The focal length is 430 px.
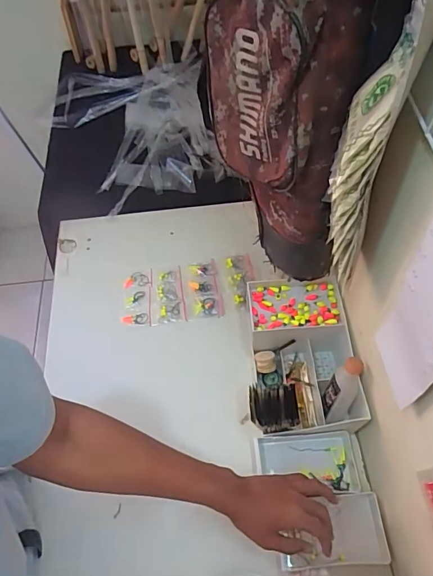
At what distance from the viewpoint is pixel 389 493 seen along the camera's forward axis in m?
0.550

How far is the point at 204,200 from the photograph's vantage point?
0.889 meters

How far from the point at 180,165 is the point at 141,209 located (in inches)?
4.90

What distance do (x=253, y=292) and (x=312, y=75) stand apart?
35.4cm

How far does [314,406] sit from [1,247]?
1409 mm

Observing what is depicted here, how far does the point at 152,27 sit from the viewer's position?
1.083m

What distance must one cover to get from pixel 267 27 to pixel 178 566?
2.205ft

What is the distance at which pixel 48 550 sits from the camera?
60.6 centimetres

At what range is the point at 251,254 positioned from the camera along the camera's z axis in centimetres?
80.2

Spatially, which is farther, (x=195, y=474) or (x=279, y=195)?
(x=279, y=195)

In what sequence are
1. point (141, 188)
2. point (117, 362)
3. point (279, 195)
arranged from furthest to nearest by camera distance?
point (141, 188)
point (117, 362)
point (279, 195)

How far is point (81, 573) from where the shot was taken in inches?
23.56

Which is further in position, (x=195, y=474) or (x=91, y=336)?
(x=91, y=336)

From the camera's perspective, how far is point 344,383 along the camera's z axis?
595mm

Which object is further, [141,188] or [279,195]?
[141,188]

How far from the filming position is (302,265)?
654 millimetres

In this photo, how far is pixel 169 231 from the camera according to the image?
2.844 feet

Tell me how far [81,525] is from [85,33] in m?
1.085

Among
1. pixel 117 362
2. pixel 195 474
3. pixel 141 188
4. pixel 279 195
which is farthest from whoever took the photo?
pixel 141 188

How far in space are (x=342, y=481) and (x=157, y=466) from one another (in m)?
0.309

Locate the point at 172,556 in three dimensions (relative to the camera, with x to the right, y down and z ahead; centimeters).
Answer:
(-6.2, 38.0, 60.5)

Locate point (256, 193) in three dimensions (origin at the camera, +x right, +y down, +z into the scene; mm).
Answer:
(62, -145, 657)

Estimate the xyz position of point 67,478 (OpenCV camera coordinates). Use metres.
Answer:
(-0.143, 0.183, 0.410)
